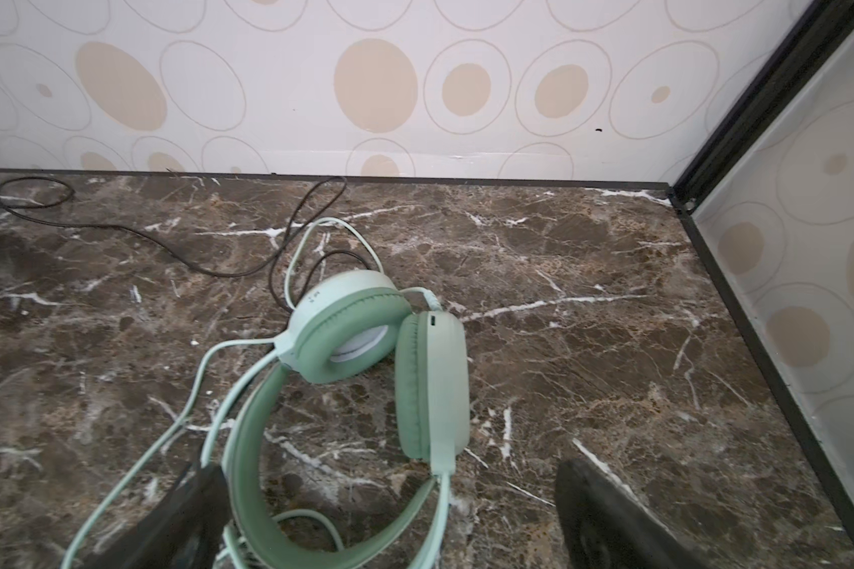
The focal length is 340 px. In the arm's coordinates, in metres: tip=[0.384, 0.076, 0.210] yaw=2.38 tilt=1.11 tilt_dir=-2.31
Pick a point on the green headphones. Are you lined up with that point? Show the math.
Green headphones: pixel (345, 332)
Where the gripper would land if it went straight down: (404, 520)
Error right in the image ≈ -0.039 m
Error up in the image ≈ 0.104 m
Image right, in the arm's axes = (cos(yaw), sin(yaw)) = (cos(2.38), sin(2.38)) = (-0.724, 0.690)
Image up, in the arm's axes = (-sin(yaw), cos(yaw)) = (-0.690, -0.724)
Move = error right × image right + error up × image up = -0.039 × (-0.724, 0.690) + 0.104 × (-0.690, -0.724) = (-0.044, -0.102) m
Goal = tip + move = (0.384, 0.076) + (-0.044, -0.102) = (0.340, -0.026) m
Distance to move = √((-0.044)² + (-0.102)²) = 0.111 m
Lined up (within 0.02 m)? 0.111 ≥ 0.02, so no
